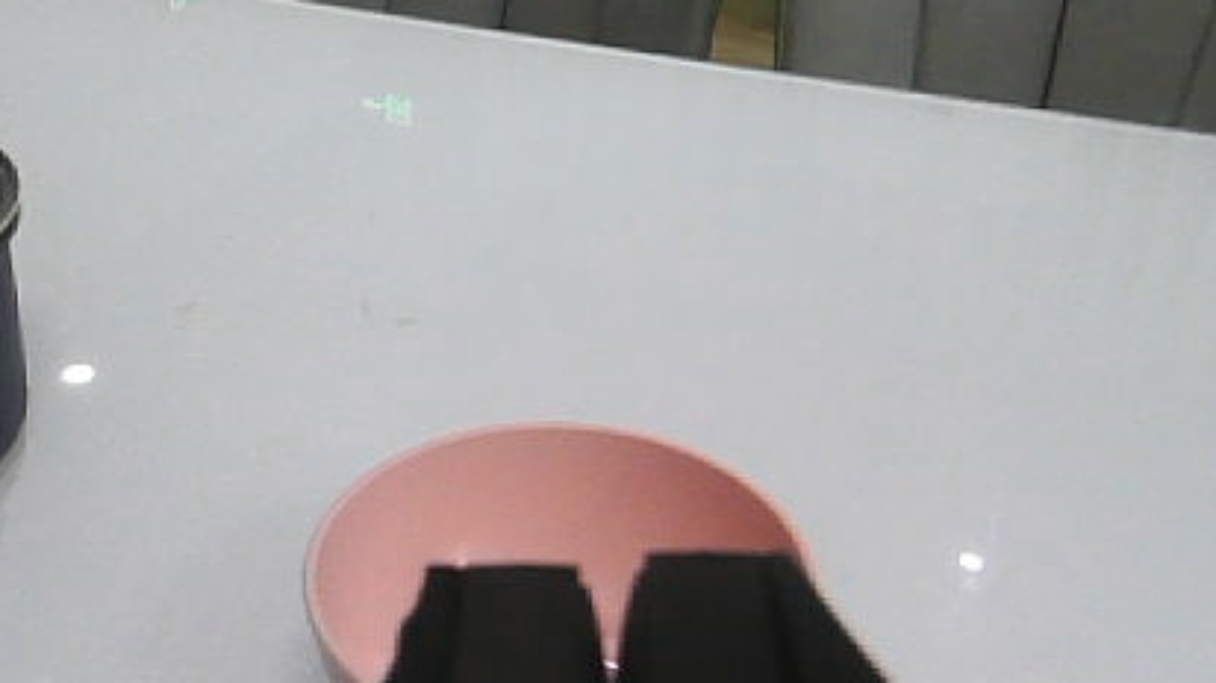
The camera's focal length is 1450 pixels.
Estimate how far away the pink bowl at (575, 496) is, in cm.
40.8
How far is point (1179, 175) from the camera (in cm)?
81.9
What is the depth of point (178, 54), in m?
0.906
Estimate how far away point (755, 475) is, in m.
0.532
